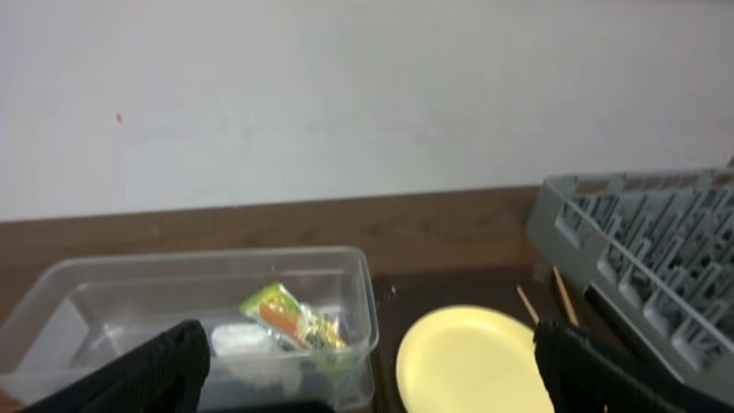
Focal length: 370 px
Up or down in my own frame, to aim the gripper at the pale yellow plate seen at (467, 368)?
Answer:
Shift down.
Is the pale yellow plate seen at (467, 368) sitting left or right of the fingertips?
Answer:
Right, I think.
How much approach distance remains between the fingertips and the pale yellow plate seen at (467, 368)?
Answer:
About 21.8 cm.
